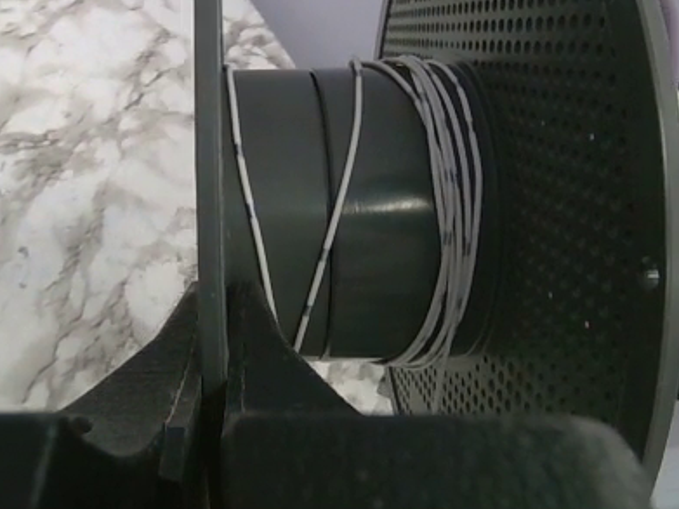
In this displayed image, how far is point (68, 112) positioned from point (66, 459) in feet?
1.781

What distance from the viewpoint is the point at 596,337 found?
129mm

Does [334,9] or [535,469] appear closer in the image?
[535,469]

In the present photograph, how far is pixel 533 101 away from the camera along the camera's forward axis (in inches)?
5.86

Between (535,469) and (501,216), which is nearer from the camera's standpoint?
(535,469)

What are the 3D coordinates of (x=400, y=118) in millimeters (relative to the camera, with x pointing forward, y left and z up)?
(165, -14, 33)

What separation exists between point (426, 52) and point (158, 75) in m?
0.473

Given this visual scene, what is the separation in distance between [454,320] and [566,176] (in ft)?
0.149

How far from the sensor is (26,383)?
1.388 ft

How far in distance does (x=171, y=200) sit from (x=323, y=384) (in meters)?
0.514

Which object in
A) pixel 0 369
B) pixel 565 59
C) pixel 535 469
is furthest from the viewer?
pixel 0 369

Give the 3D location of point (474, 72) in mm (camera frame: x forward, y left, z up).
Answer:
(175, -34, 46)

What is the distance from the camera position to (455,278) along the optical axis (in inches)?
6.38

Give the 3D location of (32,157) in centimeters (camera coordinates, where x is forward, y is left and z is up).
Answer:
(48.4, 23.0, 7.2)

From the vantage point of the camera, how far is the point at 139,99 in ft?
1.946

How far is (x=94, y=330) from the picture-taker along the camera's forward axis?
475 mm

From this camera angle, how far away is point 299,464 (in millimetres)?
32

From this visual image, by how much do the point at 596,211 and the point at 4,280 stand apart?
408 millimetres

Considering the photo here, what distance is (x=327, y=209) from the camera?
15.4 centimetres

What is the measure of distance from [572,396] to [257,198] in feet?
0.243

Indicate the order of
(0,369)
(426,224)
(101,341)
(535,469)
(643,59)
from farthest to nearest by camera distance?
(101,341)
(0,369)
(426,224)
(643,59)
(535,469)

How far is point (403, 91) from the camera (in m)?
0.169

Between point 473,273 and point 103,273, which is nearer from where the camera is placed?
point 473,273
